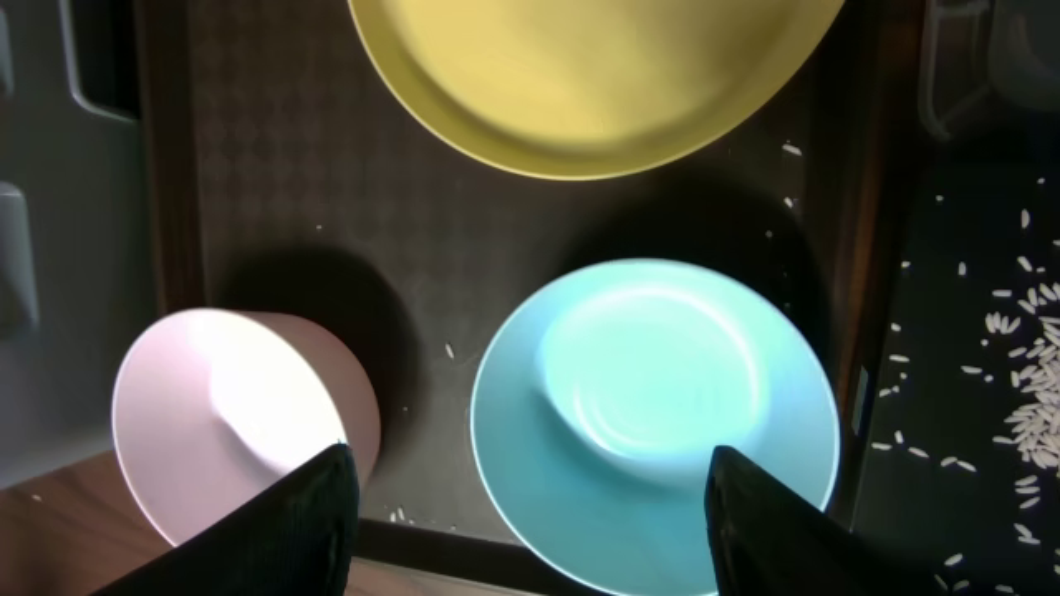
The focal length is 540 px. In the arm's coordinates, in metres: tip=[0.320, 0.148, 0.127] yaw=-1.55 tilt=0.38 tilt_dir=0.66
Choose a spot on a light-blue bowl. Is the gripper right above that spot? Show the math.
Light-blue bowl: pixel (650, 366)
Where the gripper would land: (601, 343)
Offset right in the image ≈ 0.020 m
Offset up in the image ≈ -0.008 m
Image right, in the arm's axes = (cos(yaw), sin(yaw)) = (cos(-1.55), sin(-1.55)) = (0.021, -1.000)
Image up, in the arm's axes = (-sin(yaw), cos(yaw)) = (1.000, 0.021)
Move = offset right * image right + offset up * image up = 0.020 * (0.021, -1.000) + (-0.008) * (1.000, 0.021) = (-0.008, -0.020) m
Goal = tip + move = (0.320, 0.148) + (-0.008, -0.020) = (0.312, 0.128) m
Distance to move = sqrt((-0.008)^2 + (-0.020)^2) = 0.022 m
Lined up (within 0.02 m)? 0.022 >= 0.02, so no
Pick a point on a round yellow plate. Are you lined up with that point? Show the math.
Round yellow plate: pixel (575, 90)
Where the gripper would land: (601, 343)
Offset right in the image ≈ -0.013 m
Offset up in the image ≈ 0.100 m
Image right, in the arm's axes = (cos(yaw), sin(yaw)) = (cos(-1.55), sin(-1.55)) = (0.021, -1.000)
Image up, in the arm's axes = (-sin(yaw), cos(yaw)) = (1.000, 0.021)
Move = offset right * image right + offset up * image up = -0.013 * (0.021, -1.000) + 0.100 * (1.000, 0.021) = (0.100, 0.015) m
Goal = tip + move = (0.320, 0.148) + (0.100, 0.015) = (0.420, 0.163) m
Distance to move = sqrt(0.100^2 + 0.015^2) = 0.101 m
Lined up (within 0.02 m)? 0.101 >= 0.02, so no
